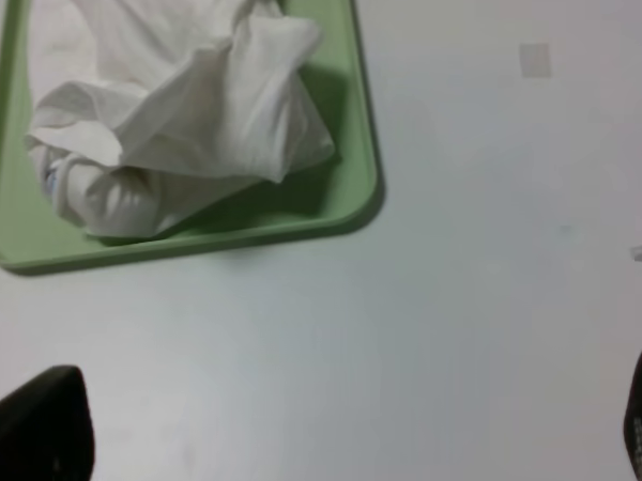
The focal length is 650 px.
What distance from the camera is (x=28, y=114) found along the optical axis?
0.469 m

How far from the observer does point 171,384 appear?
0.382 meters

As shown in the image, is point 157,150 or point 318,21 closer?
point 157,150

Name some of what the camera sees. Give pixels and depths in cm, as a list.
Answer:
- white short sleeve (177, 103): 32.4 cm
- tray (354, 146): 42.4 cm

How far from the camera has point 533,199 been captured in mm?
386

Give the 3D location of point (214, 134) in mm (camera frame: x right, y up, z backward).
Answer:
(-56, 56, -346)

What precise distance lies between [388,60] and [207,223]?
0.167m

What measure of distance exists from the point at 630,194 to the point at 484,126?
0.317 ft

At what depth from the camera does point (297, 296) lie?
0.394 m

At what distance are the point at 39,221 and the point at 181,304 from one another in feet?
0.375

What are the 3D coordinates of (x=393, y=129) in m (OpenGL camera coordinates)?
(0.047, 0.072, -0.424)

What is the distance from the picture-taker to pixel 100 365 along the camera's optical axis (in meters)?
0.392

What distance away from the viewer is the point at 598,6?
0.434 metres

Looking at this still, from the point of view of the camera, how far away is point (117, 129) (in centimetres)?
31.0

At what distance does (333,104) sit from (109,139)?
156mm

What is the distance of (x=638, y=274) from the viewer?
36.6 cm
